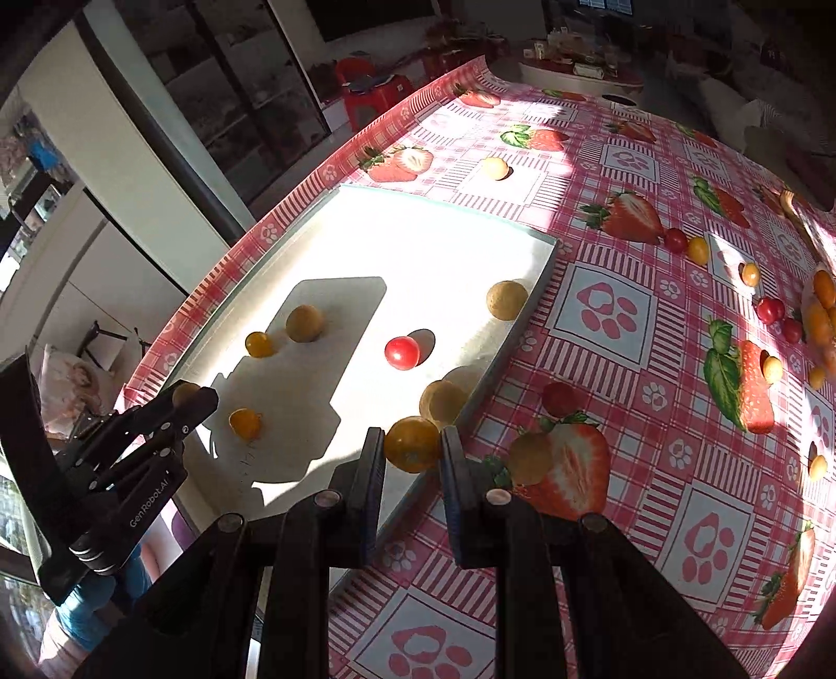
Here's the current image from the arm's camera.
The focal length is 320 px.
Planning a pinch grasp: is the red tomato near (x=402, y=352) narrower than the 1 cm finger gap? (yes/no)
No.

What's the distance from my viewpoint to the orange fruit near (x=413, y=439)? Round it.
Somewhere near 12 cm.

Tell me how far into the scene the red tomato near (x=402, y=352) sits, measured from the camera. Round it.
It's roughly 19 cm from the lens.

